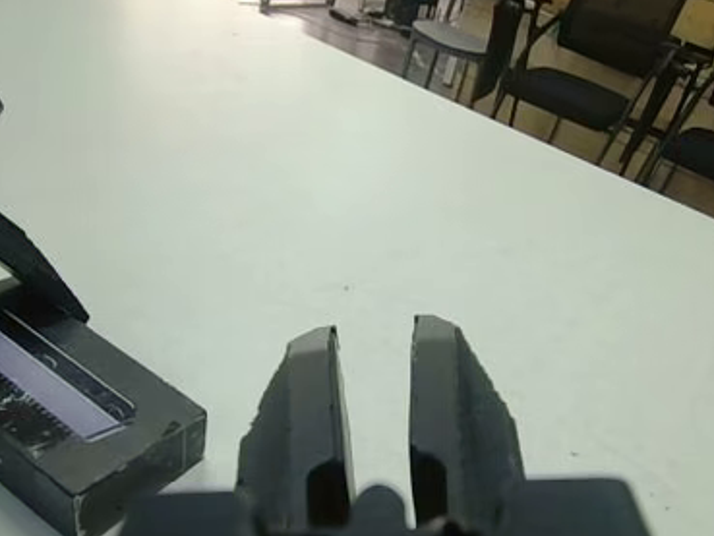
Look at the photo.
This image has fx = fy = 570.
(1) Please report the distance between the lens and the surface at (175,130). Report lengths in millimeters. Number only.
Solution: 474
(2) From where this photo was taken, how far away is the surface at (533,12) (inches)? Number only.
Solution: 87.9
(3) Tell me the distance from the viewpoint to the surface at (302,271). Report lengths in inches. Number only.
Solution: 13.5
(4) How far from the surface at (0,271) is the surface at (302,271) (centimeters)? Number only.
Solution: 15.0
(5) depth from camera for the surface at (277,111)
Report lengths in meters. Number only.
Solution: 0.553
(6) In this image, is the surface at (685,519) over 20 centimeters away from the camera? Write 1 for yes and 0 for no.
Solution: 1
